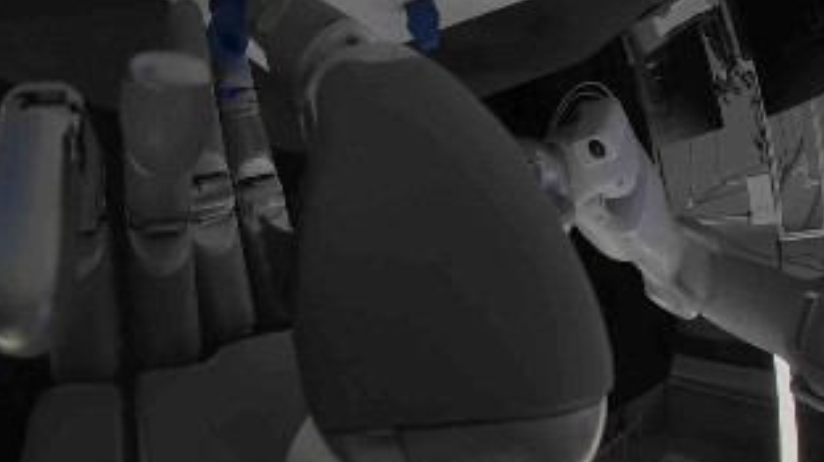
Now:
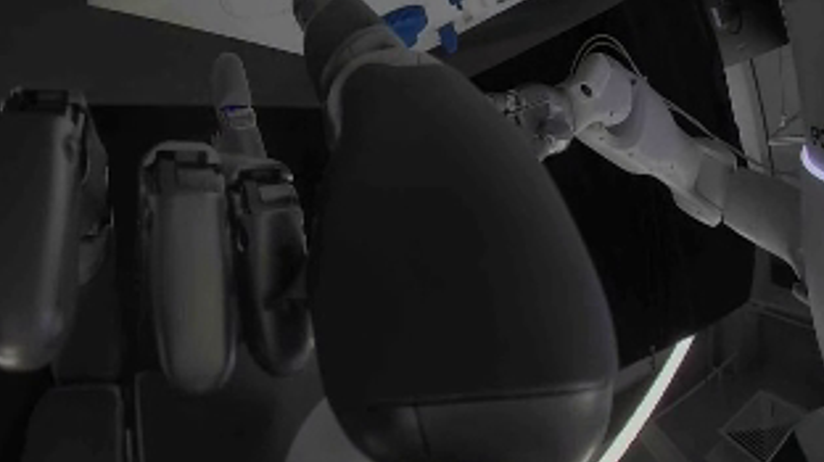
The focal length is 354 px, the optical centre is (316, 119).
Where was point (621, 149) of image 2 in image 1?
[615, 231]
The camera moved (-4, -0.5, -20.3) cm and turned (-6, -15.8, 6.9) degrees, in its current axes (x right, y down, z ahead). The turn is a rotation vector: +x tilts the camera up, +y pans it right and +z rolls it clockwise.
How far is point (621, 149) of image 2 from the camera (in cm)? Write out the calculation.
In image 1: (615, 231)
Lens distortion: too large to triangulate
Depth by eye ≈ 40.5 cm
